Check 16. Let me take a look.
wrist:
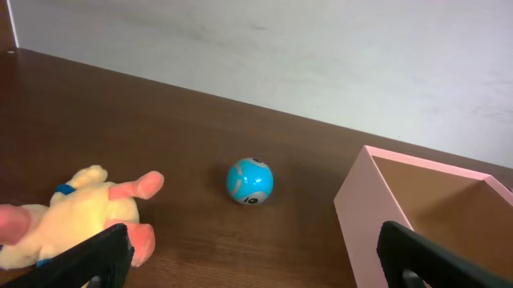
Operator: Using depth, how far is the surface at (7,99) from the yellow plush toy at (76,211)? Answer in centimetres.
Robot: About 33.4 centimetres.
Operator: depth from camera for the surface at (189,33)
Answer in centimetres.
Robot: About 54.9 centimetres.
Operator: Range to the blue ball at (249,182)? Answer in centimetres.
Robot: About 31.0 centimetres.
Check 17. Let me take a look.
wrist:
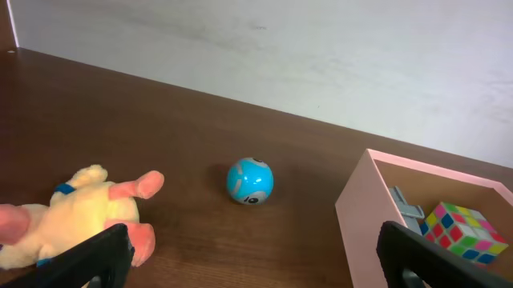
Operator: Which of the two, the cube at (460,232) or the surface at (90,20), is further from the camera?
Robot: The surface at (90,20).
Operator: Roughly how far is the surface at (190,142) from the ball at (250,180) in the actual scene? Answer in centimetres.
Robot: About 16.6 centimetres.
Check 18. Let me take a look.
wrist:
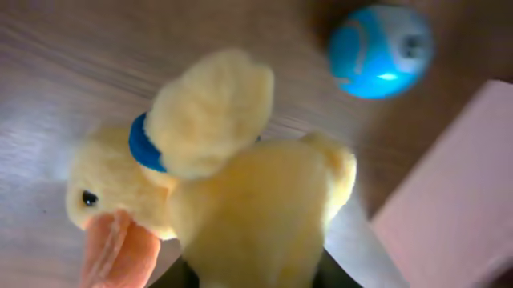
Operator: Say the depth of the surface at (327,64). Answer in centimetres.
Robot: About 20.7 centimetres.
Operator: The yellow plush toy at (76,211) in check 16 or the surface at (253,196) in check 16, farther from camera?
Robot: The surface at (253,196) in check 16.
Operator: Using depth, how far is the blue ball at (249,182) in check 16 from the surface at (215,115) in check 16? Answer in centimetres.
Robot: About 25.5 centimetres.
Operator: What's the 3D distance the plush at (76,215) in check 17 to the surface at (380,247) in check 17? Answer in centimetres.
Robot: About 22.0 centimetres.
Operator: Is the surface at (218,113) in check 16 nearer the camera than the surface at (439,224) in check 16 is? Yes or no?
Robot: No.
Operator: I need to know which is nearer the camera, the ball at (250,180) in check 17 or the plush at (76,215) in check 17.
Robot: The plush.
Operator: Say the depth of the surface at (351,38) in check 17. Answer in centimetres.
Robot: About 53.7 centimetres.
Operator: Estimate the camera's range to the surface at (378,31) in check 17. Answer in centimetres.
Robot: About 52.7 centimetres.
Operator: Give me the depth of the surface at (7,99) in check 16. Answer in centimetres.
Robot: About 40.9 centimetres.
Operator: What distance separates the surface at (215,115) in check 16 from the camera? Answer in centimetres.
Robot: About 53.0 centimetres.
